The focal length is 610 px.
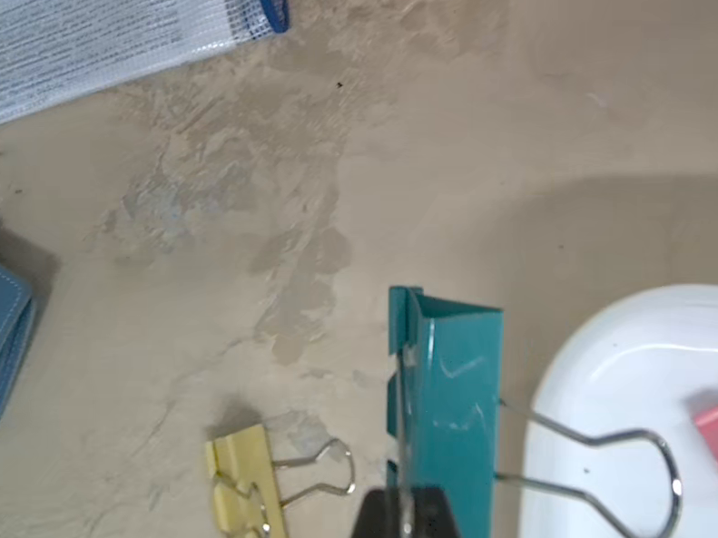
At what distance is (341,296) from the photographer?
259 mm

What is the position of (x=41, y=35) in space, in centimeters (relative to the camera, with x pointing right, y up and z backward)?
(-15.4, 10.8, -30.0)

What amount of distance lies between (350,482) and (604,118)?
16.8 cm

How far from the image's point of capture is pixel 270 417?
265 mm

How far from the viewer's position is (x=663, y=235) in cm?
22.4

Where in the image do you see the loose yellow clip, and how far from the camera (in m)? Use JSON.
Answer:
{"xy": [248, 510], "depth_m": 0.256}

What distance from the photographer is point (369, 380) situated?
0.254m

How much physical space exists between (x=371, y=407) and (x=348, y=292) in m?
0.044

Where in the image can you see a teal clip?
[449, 396]

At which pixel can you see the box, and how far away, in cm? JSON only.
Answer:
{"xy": [605, 317], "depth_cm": 17.3}

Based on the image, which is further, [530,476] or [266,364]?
[266,364]

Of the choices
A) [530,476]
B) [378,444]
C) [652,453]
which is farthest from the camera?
[378,444]

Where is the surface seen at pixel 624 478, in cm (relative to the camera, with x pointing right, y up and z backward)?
(9.6, -6.9, -22.3)

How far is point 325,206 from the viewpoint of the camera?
26.3 centimetres

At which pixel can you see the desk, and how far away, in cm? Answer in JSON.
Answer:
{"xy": [651, 66], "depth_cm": 22.8}

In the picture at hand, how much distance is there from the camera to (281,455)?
0.263 meters

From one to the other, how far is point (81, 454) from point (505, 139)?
0.221 metres

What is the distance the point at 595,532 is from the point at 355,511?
90 millimetres

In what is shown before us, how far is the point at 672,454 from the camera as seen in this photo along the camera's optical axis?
21.9 centimetres

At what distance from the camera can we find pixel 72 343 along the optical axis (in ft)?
0.964

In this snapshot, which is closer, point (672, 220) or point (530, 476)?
point (530, 476)
